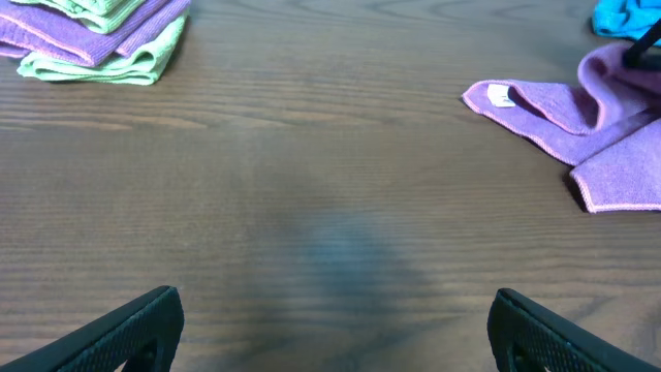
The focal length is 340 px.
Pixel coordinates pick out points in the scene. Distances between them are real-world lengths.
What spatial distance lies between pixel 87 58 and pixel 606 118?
0.483 metres

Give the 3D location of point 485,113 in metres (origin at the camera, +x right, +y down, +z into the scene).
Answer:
(0.156, -0.075, 0.342)

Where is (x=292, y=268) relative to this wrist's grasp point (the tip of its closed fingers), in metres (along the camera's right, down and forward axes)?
(-0.026, 0.020, 0.127)

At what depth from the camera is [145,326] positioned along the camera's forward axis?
78mm

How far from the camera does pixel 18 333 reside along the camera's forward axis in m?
0.182

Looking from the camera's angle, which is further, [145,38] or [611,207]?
[145,38]

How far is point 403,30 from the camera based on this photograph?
441mm

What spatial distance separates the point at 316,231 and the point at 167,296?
0.156 metres

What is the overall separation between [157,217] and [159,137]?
0.080 meters

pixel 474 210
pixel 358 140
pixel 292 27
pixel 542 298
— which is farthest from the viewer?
pixel 292 27

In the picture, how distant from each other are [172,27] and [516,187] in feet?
1.208

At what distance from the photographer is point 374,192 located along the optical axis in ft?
0.883

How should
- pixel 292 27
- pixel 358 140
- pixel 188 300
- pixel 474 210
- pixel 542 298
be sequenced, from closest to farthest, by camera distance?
1. pixel 188 300
2. pixel 542 298
3. pixel 474 210
4. pixel 358 140
5. pixel 292 27

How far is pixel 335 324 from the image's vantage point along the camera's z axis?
7.99 inches

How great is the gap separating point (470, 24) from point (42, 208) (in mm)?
526

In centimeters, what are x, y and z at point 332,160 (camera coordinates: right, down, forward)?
(-0.1, -2.2, 28.5)

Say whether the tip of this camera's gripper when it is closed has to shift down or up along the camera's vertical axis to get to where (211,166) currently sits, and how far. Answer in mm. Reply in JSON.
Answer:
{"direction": "up", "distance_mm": 50}

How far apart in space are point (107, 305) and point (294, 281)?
0.110 metres

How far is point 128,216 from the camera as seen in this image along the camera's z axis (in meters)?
0.233

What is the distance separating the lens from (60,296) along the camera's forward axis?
0.643 feet

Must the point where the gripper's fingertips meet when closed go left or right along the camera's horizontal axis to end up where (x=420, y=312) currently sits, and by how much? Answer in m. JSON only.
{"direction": "right", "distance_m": 0.057}

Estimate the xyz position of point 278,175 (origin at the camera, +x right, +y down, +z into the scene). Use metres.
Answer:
(-0.044, -0.009, 0.269)

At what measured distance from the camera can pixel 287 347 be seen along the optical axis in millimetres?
192

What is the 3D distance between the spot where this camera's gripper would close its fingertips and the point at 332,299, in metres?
0.123

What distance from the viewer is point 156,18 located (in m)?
0.331

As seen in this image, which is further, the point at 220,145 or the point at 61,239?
the point at 220,145

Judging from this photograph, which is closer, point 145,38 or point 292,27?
point 145,38
